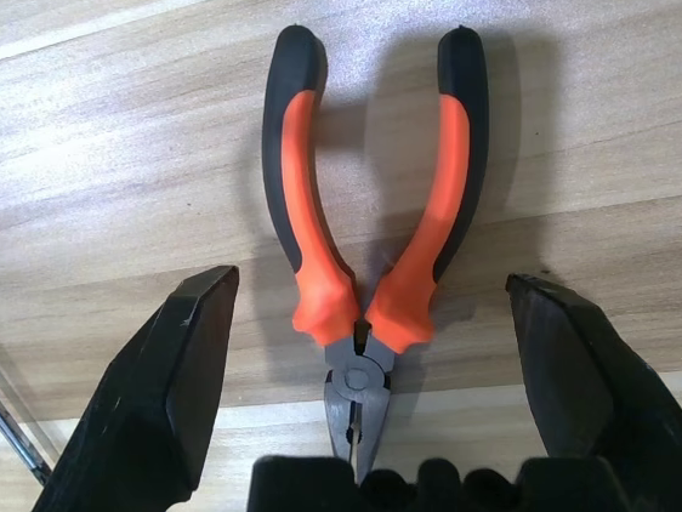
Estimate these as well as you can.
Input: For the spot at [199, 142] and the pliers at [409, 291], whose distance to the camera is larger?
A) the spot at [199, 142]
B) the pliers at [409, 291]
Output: A
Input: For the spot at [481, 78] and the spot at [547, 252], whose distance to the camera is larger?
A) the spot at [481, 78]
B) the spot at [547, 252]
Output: B
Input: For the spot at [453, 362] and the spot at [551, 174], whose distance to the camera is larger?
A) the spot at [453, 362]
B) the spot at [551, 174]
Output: A
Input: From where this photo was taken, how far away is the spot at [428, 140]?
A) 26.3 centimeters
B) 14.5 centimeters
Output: B
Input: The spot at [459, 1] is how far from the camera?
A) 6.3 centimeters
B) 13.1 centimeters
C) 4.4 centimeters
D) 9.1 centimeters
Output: B
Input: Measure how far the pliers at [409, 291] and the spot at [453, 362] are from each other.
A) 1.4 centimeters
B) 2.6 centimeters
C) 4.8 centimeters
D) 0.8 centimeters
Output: C
